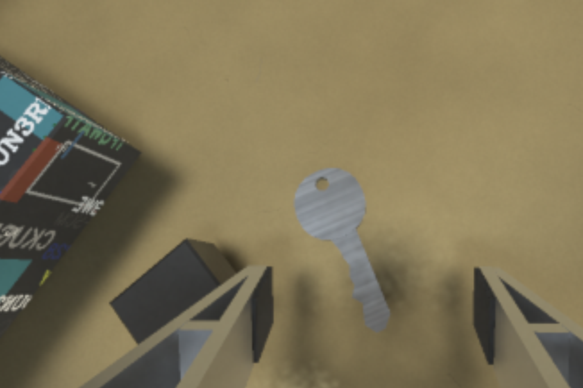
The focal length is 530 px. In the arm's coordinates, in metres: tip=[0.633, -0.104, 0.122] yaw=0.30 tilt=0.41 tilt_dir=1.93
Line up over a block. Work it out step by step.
Block: pixel (170, 286)
Where the gripper would land: (375, 291)
Offset right in the image: about -0.049 m
Offset up in the image: about 0.001 m
Image right, in the arm's axes = (cos(yaw), sin(yaw)) = (cos(0.30), sin(0.30)) = (0.955, 0.296)
Image up, in the arm's axes = (-sin(yaw), cos(yaw)) = (-0.296, 0.955)
Move = offset right * image right + offset up * image up = -0.049 * (0.955, 0.296) + 0.001 * (-0.296, 0.955) = (-0.047, -0.014) m
Target = tip + move = (0.633, -0.104) + (-0.047, -0.014) = (0.586, -0.118) m
Distance to move = sqrt((-0.047)^2 + (-0.014)^2) = 0.049 m
Lined up to begin with (within 0.02 m)? 0.049 >= 0.02, so no
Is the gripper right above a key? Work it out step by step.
Key: pixel (338, 227)
Where the gripper would land: (375, 291)
Offset right in the image: about -0.010 m
Offset up in the image: about 0.017 m
Image right, in the arm's axes = (cos(yaw), sin(yaw)) = (cos(0.30), sin(0.30)) = (0.955, 0.296)
Image up, in the arm's axes = (-sin(yaw), cos(yaw)) = (-0.296, 0.955)
Move = offset right * image right + offset up * image up = -0.010 * (0.955, 0.296) + 0.017 * (-0.296, 0.955) = (-0.015, 0.013) m
Target = tip + move = (0.633, -0.104) + (-0.015, 0.013) = (0.618, -0.091) m
Distance to move = sqrt((-0.015)^2 + 0.013^2) = 0.01985 m
Lined up (within 0.02 m)? 0.01985 < 0.02, so yes
